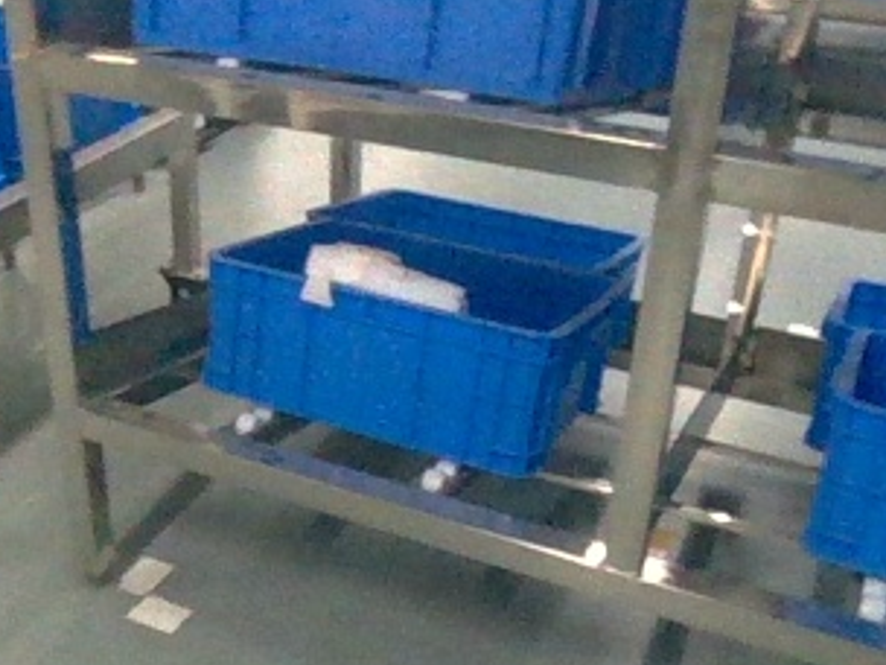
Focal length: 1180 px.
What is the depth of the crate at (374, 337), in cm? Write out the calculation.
Real size ≈ 43.3 cm
Edges: (210, 301), (585, 383)
Size in the image = √((585 - 210)² + (383 - 301)²) = 384 px
Depth = focal length × real size / size in the image = 1180 × 43.3 / 384 = 133.1 cm
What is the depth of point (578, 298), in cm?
146.6
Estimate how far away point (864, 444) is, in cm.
109.5
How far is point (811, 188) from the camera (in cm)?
87.9
